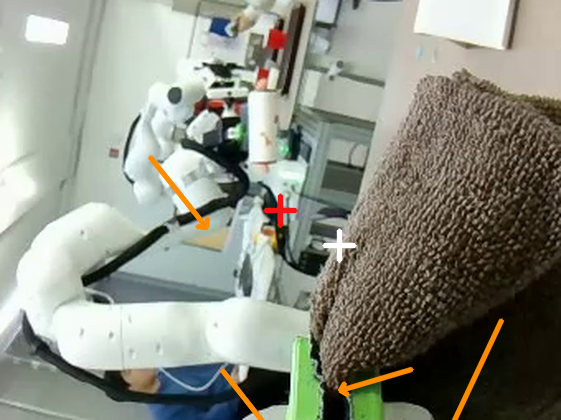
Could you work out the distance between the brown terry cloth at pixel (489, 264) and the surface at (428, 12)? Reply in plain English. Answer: Straight line: 61.9 centimetres.
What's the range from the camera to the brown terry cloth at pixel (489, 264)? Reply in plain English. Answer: Its depth is about 11.0 centimetres.
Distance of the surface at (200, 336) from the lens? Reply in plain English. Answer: About 91.1 centimetres from the camera.
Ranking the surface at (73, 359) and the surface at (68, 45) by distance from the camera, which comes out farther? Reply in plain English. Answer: Probably the surface at (68, 45).
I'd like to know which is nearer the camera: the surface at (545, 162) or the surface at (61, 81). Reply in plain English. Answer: Closer: the surface at (545, 162)
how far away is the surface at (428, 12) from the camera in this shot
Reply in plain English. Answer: About 66.4 centimetres.
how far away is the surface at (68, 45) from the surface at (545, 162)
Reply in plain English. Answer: It's about 507.9 centimetres.
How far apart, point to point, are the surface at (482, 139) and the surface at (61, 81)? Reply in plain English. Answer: About 505.1 centimetres.
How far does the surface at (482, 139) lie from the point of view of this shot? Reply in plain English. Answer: About 11.2 centimetres from the camera.
